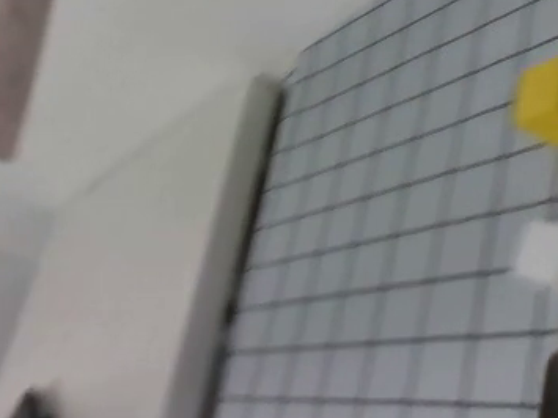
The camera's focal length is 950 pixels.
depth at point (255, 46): 99.8 cm
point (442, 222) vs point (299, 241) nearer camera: Point (442, 222)
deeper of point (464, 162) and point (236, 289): Point (236, 289)
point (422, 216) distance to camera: 66.8 cm
